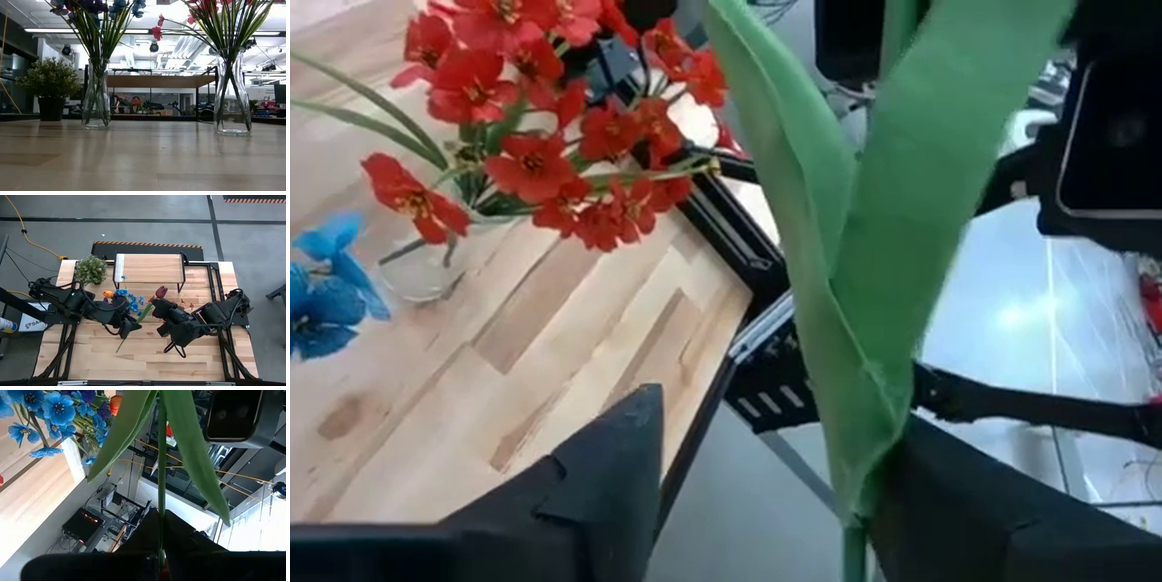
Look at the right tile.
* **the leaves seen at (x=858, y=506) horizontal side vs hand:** right
